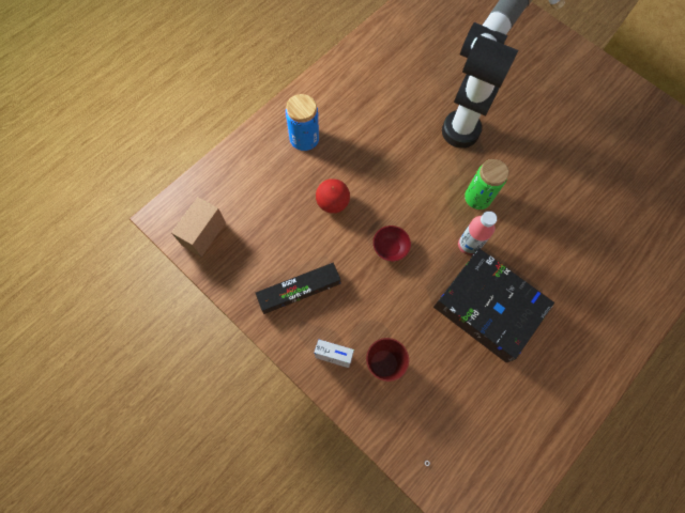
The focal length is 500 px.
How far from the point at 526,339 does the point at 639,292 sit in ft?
1.098

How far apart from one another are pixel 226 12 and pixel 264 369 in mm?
1609

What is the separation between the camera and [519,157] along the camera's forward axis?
127.8 cm

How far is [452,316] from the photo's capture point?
1.109m

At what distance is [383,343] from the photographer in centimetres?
106.6

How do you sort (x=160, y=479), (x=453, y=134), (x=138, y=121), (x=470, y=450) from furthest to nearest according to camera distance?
1. (x=138, y=121)
2. (x=160, y=479)
3. (x=453, y=134)
4. (x=470, y=450)

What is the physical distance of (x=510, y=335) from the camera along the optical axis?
106.5cm

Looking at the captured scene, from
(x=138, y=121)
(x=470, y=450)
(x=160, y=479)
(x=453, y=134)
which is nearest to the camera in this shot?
(x=470, y=450)

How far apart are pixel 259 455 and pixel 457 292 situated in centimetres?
97.8

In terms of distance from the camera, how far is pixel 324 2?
229.8 centimetres

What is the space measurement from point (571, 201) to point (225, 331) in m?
1.207

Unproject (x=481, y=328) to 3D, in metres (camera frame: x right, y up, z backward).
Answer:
(0.296, -0.154, -1.068)

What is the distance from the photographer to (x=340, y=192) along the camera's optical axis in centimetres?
115.5

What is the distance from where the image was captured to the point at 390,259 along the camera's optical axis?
1.167m

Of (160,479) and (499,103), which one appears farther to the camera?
(160,479)

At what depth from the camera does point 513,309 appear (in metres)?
1.083

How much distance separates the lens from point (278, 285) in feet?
3.664

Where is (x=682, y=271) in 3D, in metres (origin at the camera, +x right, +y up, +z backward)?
(0.806, -0.037, -1.187)

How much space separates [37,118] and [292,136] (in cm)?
144.9

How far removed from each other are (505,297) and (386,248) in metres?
0.289

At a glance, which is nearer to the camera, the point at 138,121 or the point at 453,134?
the point at 453,134

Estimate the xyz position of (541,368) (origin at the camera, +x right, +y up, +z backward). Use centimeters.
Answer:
(43.9, -24.7, -110.7)

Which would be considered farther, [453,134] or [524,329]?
[453,134]
